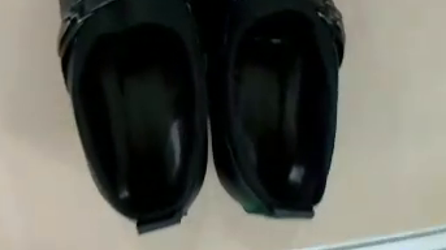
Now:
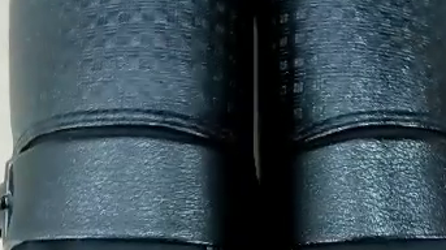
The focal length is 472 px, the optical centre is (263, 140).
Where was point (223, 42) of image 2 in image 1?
out of view
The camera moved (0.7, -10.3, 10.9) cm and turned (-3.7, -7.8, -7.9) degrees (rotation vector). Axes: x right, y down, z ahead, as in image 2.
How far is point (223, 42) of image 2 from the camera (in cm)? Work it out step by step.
In image 1: out of view, so can't triangulate
Estimated depth ≈ 11.0 cm
